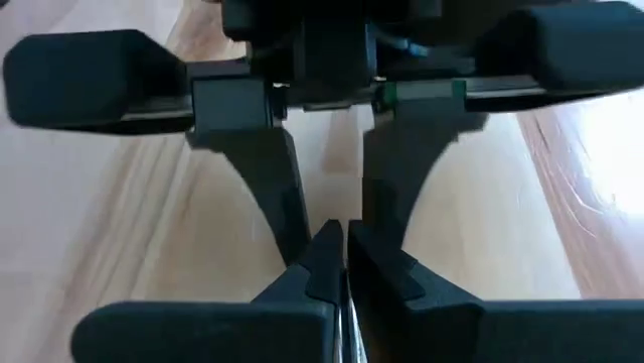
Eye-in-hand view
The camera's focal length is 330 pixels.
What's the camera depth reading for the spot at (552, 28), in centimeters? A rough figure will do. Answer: 9 centimetres
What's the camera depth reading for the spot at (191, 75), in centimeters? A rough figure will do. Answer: 10 centimetres
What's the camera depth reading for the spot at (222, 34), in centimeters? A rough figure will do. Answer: 24 centimetres
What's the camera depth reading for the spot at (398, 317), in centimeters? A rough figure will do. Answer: 6 centimetres
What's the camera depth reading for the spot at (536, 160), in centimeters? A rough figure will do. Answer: 17 centimetres
